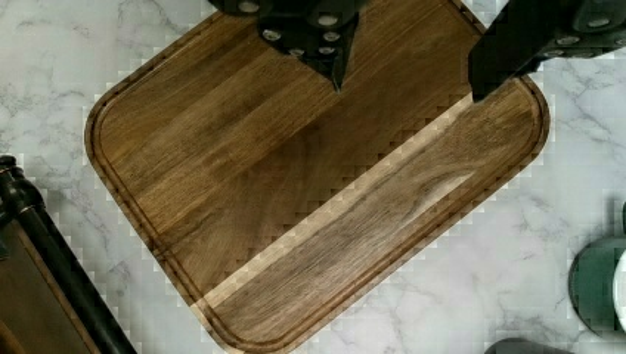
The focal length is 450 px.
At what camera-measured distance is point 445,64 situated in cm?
45.6

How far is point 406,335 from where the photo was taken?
42.7cm

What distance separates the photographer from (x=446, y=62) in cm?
45.7

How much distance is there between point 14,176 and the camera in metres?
0.365

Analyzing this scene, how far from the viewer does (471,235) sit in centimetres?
44.0

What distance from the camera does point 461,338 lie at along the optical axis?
1.396ft

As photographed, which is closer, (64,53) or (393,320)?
(393,320)

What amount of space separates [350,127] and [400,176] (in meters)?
0.068

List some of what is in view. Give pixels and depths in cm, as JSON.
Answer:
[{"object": "cutting board", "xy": [296, 183], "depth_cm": 43.9}]

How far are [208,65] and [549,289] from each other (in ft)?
1.295

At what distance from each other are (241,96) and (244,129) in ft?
0.108

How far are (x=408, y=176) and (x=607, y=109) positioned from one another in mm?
214

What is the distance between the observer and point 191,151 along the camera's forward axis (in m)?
0.444

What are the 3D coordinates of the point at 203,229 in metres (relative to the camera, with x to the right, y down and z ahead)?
(-0.111, 0.054, 0.433)

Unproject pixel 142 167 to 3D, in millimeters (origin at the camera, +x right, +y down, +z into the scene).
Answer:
(-172, -5, 443)

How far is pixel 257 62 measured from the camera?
17.93 inches
